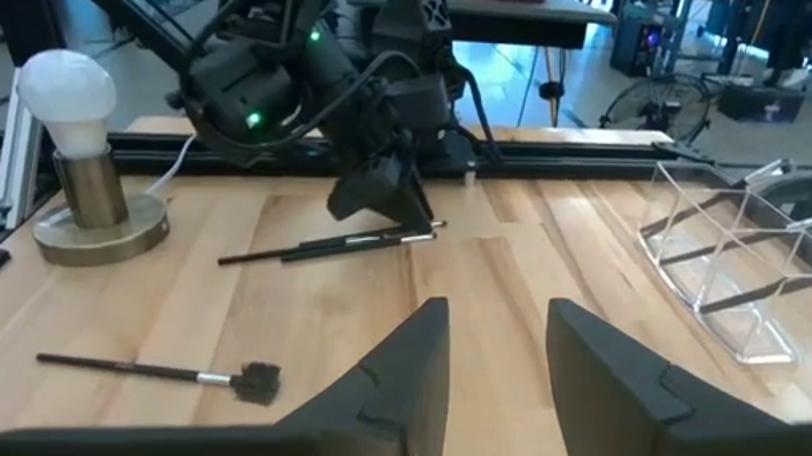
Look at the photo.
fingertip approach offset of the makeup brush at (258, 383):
16.4 centimetres.
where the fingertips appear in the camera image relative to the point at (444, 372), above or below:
Above.
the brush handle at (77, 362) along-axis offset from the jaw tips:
17.2 centimetres.
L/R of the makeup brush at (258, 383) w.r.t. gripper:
Left.
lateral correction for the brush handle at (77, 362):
Left by 24.3 centimetres.
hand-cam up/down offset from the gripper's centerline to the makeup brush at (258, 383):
Down by 13.9 centimetres.
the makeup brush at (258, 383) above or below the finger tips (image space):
Below.
